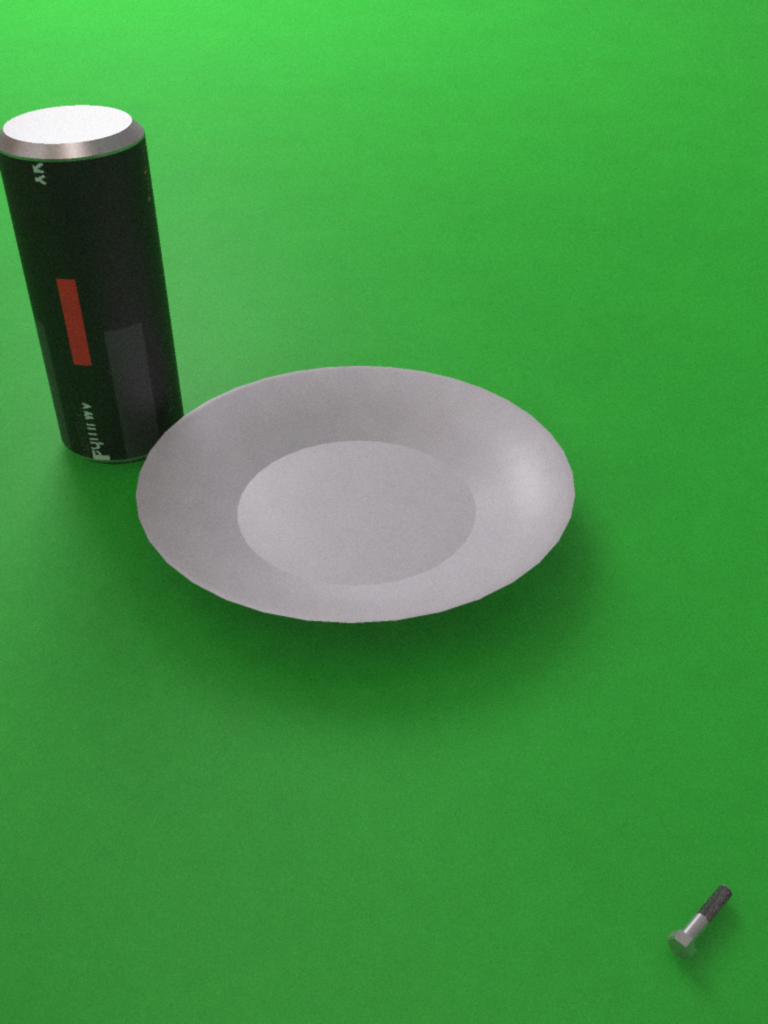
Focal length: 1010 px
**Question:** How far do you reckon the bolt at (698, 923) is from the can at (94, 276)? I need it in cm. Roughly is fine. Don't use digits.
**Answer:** Twenty-nine centimetres.

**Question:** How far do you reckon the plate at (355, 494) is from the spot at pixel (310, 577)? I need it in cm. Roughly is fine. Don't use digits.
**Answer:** Five centimetres.

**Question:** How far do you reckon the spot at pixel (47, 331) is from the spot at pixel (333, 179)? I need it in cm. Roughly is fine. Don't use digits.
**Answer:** Thirty-seven centimetres.

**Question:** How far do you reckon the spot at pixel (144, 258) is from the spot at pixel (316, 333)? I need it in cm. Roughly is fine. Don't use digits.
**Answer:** Fifteen centimetres.

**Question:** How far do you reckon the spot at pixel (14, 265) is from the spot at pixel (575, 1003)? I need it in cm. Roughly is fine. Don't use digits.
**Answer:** Fifty-one centimetres.

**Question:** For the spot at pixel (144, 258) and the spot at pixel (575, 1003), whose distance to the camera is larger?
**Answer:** The spot at pixel (144, 258).

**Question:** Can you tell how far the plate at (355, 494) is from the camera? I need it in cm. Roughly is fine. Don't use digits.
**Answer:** Forty-one centimetres.

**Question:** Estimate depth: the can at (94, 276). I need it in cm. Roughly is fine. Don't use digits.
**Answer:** Thirty-seven centimetres.

